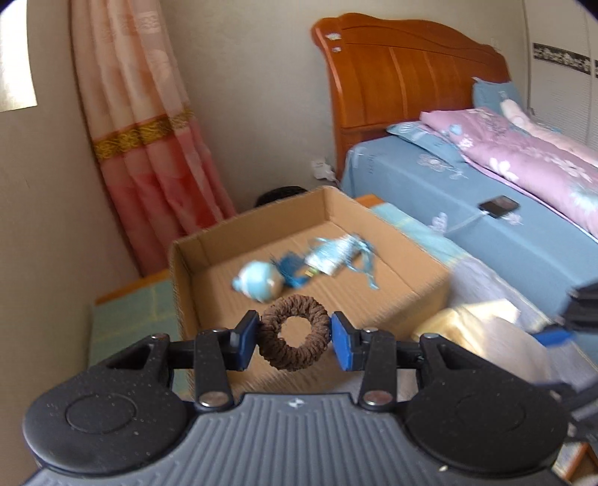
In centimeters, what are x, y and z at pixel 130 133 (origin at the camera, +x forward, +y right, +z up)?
(59.7, -43.8, 31.3)

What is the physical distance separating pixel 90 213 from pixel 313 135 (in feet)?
3.442

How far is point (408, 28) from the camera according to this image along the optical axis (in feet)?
3.352

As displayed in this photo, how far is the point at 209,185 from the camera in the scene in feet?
2.778

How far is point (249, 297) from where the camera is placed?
0.319 m

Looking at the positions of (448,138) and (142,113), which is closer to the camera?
(142,113)

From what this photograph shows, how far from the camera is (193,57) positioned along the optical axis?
858 mm

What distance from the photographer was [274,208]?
0.406m

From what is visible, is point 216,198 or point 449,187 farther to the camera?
point 216,198

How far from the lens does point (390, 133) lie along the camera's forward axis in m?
1.186

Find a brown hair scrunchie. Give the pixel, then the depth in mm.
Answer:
(314, 348), 139 mm

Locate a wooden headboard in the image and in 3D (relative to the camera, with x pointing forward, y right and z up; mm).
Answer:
[404,75], at (1090, 531, 861)

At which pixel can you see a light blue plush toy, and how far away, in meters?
[258, 282], 0.307 meters

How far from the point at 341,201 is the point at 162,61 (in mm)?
654

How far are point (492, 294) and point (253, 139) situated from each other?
1111 mm

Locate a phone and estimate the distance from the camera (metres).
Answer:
[499,206], 0.646 metres

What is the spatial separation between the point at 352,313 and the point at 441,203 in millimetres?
638

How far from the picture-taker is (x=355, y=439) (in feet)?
0.151

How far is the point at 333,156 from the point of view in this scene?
1368mm

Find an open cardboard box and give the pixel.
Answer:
(392,295)

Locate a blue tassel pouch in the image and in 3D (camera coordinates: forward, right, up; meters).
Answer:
(333, 256), at (0.351, 0.047, -0.007)

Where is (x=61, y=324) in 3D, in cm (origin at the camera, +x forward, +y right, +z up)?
(27.2, -32.3, -10.1)
